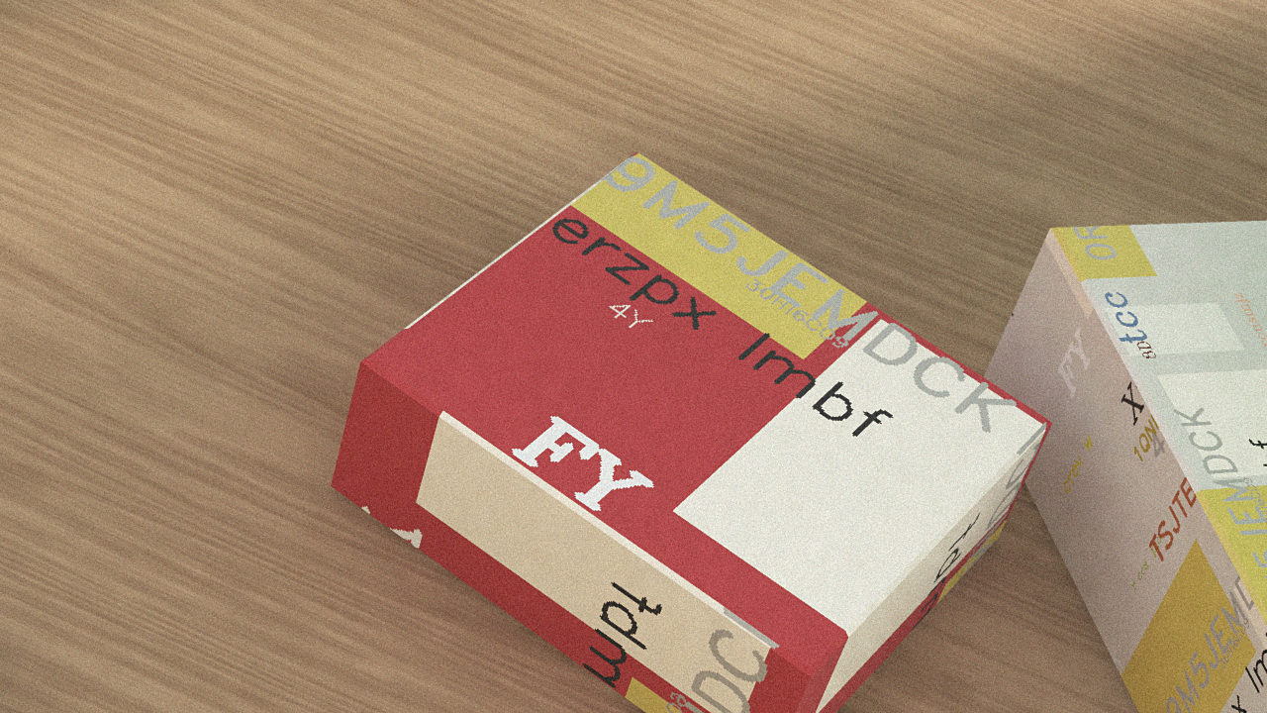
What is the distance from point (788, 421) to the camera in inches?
18.11

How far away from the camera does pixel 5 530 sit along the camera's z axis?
0.447 meters

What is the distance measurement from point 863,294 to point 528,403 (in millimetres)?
102

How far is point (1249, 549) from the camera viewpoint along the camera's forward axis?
0.448 m

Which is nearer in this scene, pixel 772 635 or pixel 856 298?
pixel 772 635

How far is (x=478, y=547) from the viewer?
45.4 cm

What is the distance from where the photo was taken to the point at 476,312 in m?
0.461

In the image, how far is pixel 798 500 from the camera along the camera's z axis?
44.8 centimetres

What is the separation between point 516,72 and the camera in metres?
0.553

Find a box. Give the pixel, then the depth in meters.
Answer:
(685, 454), 0.450 meters

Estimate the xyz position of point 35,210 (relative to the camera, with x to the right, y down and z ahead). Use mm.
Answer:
(-101, -25, 497)

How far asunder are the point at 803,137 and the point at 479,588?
139 millimetres

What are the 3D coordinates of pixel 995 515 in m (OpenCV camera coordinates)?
(0.059, 0.026, 0.479)

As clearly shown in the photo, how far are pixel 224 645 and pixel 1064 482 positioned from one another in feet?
0.473

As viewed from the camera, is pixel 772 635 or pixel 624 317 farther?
pixel 624 317

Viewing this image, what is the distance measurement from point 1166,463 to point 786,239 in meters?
0.101

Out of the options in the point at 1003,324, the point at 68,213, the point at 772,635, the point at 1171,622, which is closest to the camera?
the point at 772,635

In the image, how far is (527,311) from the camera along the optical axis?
464 mm
